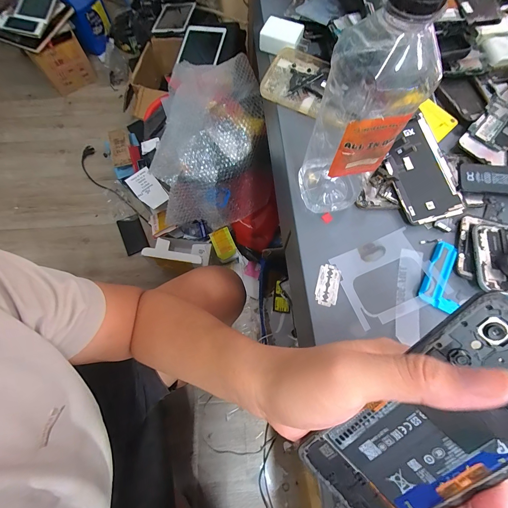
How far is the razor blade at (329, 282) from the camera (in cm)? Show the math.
Edges: (331, 264), (323, 306)
Actual size ~ 4.3 cm
Size in pixels = sqrt((331 - 323)**2 + (306 - 264)**2) = 43 px
Focal length ~ 260 px
Depth = focal length * actual size / size in pixels = 260 * 4.3 / 43 = 26.0 cm
